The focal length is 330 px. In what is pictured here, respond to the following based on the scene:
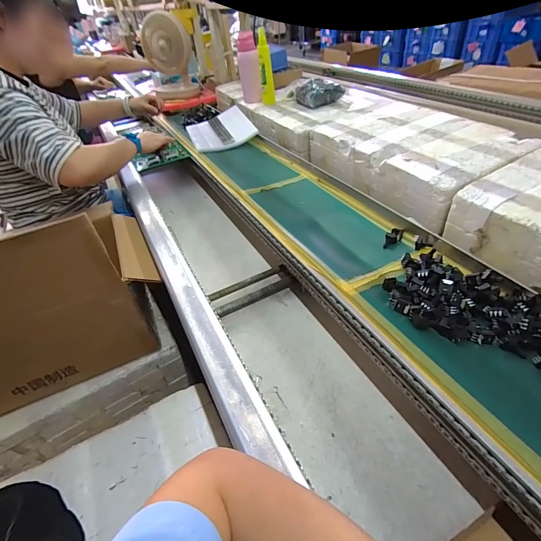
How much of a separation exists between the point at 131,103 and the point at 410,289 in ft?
4.002

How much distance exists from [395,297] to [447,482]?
23.0 cm

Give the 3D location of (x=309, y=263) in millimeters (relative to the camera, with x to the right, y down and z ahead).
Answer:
(65, -12, 553)

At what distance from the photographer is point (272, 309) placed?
639 mm

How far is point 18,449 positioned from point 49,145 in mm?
667

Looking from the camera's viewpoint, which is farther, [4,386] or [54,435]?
[54,435]

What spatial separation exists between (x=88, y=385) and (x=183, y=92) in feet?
4.459

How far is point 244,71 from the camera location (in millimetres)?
1154

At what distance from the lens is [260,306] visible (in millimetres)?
647

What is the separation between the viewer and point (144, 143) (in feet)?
3.163

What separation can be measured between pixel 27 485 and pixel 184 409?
272 millimetres

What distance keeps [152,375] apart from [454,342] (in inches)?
24.87

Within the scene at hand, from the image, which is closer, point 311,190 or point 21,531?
point 21,531

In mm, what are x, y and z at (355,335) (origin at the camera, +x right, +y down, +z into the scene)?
(126, 97, 483)

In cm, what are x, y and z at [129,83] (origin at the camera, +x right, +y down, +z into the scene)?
(-88.7, -117.6, 205.6)

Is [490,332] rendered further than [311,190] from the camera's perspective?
No

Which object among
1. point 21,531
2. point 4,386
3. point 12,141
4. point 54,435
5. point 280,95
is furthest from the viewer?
point 280,95

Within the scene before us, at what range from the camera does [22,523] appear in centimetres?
48.7

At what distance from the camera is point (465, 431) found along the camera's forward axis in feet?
1.127

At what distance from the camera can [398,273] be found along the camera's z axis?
513 millimetres

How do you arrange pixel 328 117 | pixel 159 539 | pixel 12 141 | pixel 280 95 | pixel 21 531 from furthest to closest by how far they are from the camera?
pixel 280 95
pixel 328 117
pixel 12 141
pixel 21 531
pixel 159 539

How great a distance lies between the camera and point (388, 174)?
0.695 m

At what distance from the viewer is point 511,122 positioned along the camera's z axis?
3.102 ft
